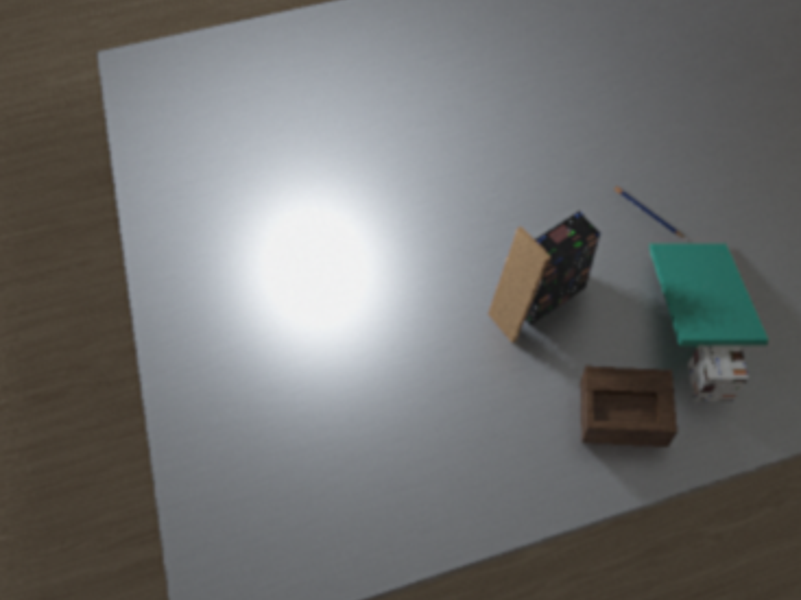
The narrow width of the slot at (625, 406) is 4.0 centimeters.
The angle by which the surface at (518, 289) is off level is 79°.
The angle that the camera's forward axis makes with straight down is 28°.
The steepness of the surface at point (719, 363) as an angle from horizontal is 1°.
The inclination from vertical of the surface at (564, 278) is 0°.
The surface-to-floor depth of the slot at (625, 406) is 1.4 centimeters.
